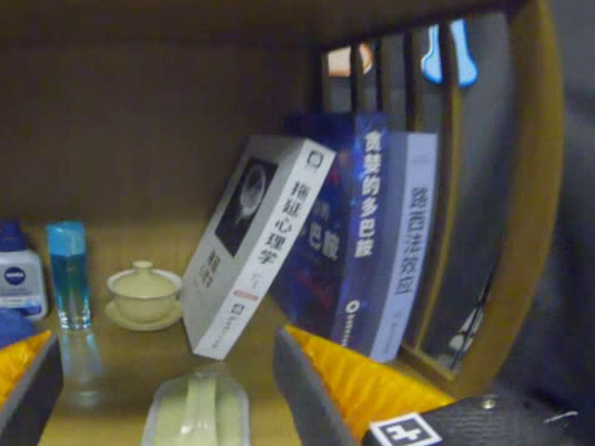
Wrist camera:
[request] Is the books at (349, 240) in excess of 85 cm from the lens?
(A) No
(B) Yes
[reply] (A)
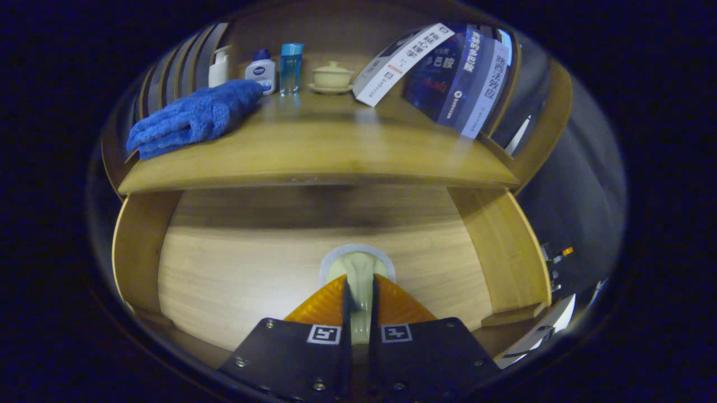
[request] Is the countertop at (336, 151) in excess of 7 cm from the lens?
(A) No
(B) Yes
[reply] (B)
